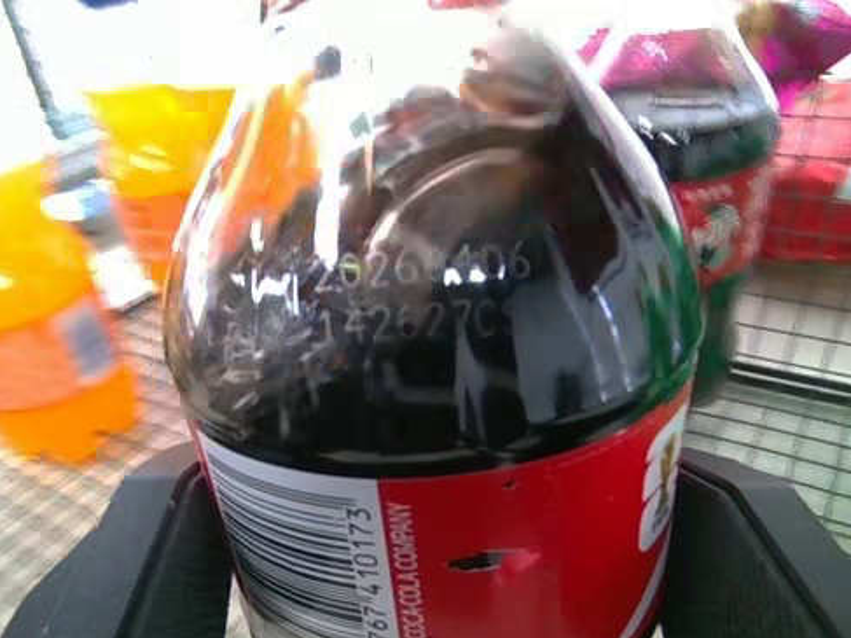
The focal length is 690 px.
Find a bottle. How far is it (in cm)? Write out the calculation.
Pixel: (502, 528)
Edges: (189, 419), (682, 419)
Apparent span = 682 - 189 = 493 px
Actual span ≈ 4.8 cm
Distance = focal length · actual span / apparent span = 690 · 4.8 / 493 = 6.7 cm
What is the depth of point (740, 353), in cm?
28.3
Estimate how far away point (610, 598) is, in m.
0.071
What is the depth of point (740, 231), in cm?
20.6
